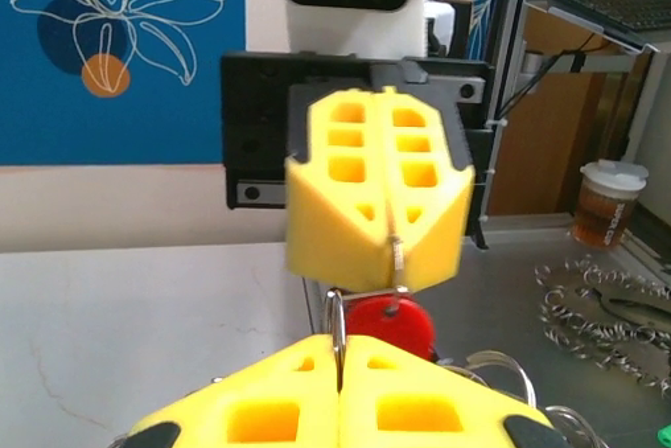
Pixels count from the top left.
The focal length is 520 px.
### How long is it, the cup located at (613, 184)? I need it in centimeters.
The actual length of the cup located at (613, 184) is close to 14.4 cm.

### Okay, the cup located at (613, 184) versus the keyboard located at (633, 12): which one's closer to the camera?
Of the cup located at (613, 184) and the keyboard located at (633, 12), the camera is closer to the keyboard.

